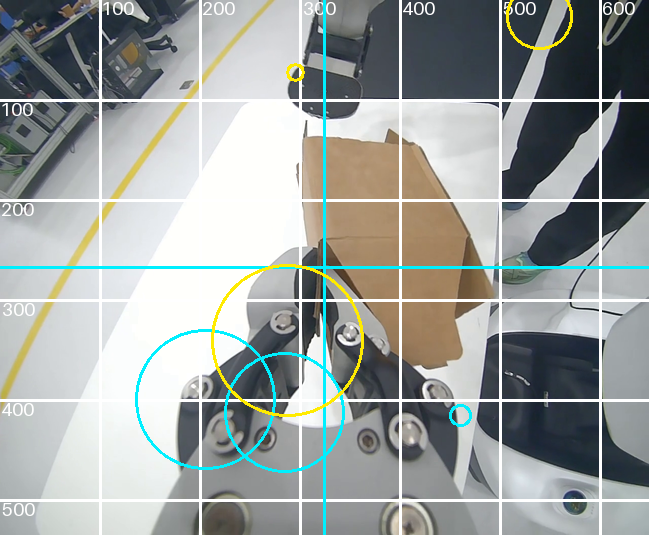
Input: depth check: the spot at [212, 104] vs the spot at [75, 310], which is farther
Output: The spot at [212, 104]
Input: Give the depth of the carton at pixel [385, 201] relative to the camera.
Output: 134 millimetres
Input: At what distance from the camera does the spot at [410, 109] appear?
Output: 485 millimetres
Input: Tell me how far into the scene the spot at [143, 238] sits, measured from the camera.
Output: 1441 millimetres
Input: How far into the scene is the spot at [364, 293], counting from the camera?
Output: 116 millimetres
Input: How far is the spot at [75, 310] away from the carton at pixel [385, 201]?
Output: 1917 millimetres
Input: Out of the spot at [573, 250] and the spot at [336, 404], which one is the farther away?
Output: The spot at [573, 250]
